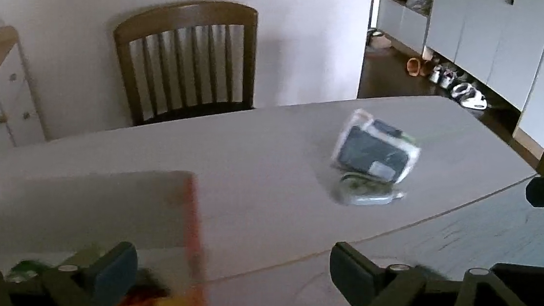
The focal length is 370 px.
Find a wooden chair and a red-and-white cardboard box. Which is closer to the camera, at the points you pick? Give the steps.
Wooden chair: at (187, 62), depth ≈ 114.3 cm
Red-and-white cardboard box: at (195, 226), depth ≈ 28.9 cm
Depths: 28.9 < 114.3
Answer: red-and-white cardboard box
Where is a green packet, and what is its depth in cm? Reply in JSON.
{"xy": [26, 267], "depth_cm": 33.7}
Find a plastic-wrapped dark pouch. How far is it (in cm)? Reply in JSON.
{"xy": [378, 152], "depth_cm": 46.0}
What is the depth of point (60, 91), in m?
1.122
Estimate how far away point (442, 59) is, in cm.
236.4
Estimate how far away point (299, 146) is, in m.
0.531
